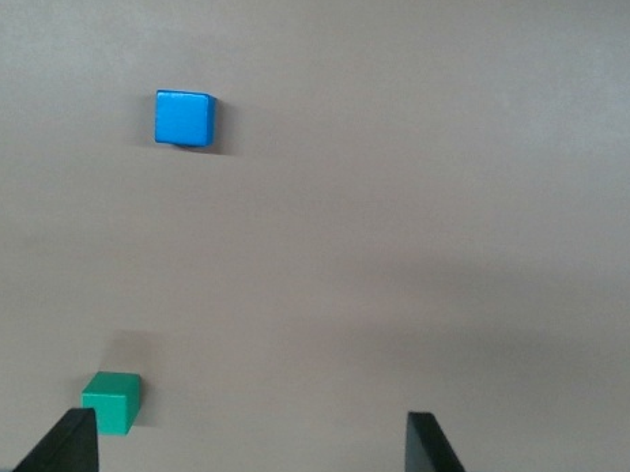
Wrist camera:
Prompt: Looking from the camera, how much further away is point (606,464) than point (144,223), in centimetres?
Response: 9.3 cm.

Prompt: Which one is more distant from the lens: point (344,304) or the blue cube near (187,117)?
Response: Point (344,304).

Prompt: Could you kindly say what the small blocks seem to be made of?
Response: They look like painted wood or plastic, though it's hard to be certain.

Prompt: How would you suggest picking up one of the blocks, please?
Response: Please centre the gripper over the block and close the fingers gently on two opposite flat sides.

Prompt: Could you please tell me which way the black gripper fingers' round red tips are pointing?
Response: Sorry, the fingers have no red tips.

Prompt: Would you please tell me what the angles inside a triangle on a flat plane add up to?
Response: 180 degrees.

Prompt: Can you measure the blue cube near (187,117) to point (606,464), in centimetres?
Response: 63.7 cm.

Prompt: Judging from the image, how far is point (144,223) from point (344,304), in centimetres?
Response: 23.7 cm.

